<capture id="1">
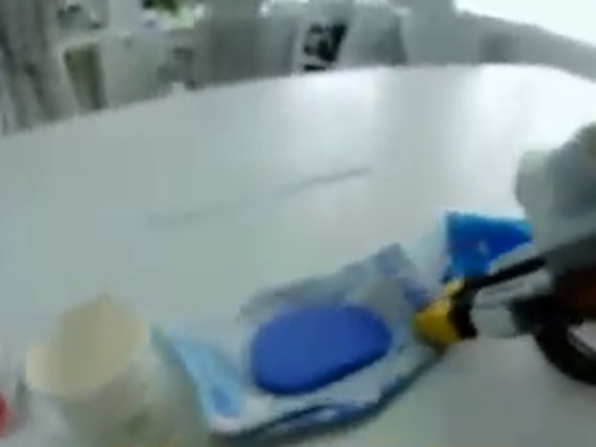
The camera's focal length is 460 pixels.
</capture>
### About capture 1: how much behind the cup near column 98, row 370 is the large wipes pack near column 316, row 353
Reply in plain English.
The large wipes pack near column 316, row 353 sits 10.1 centimeters further back.

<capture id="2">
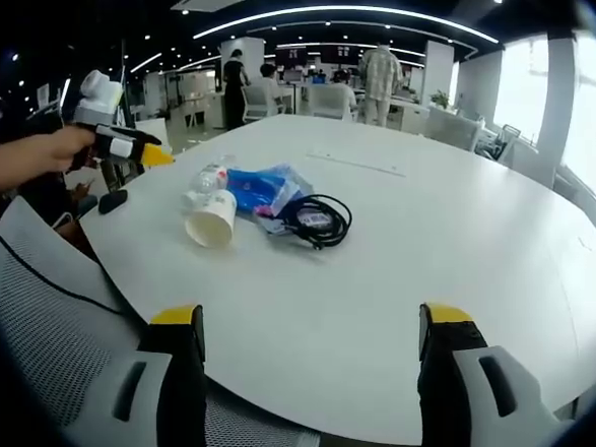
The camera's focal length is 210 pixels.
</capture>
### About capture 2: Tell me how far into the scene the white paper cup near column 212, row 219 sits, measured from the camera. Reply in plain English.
The depth is 29.0 centimeters.

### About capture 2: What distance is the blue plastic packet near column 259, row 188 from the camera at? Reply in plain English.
38.0 centimeters or so.

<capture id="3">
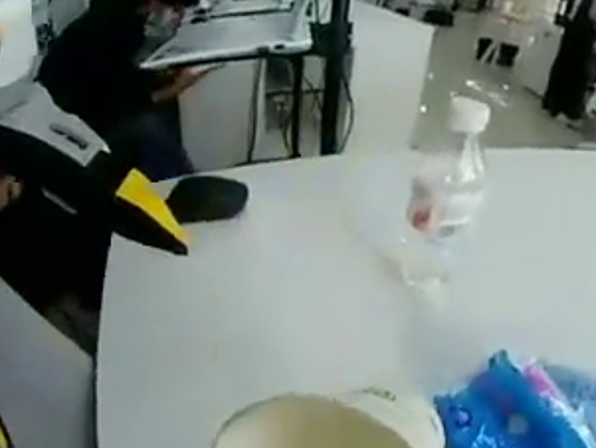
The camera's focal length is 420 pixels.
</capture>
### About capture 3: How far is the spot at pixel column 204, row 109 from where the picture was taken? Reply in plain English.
Maybe 190.3 centimeters.

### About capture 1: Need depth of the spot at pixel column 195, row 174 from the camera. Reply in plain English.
61.7 centimeters, roughly.

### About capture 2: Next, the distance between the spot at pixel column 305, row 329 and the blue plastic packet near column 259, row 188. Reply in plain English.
Around 25.6 centimeters.

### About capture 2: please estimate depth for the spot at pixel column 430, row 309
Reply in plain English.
Depth: 8.9 centimeters.

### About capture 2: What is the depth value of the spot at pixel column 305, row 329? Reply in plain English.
It's 21.2 centimeters away.

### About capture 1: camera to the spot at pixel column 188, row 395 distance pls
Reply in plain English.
I'd estimate 28.6 centimeters.

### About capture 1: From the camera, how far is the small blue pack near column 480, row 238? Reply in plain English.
I'd say 40.8 centimeters.

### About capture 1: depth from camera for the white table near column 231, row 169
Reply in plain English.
Its depth is about 62.3 centimeters.

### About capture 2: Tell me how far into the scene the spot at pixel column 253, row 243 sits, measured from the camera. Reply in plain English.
Roughly 32.1 centimeters from the viewpoint.

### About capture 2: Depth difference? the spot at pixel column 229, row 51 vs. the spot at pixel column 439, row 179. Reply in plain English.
The spot at pixel column 229, row 51 sits 373.4 centimeters further back.

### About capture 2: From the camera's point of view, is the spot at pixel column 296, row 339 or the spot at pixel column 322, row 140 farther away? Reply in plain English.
My answer is the spot at pixel column 322, row 140.

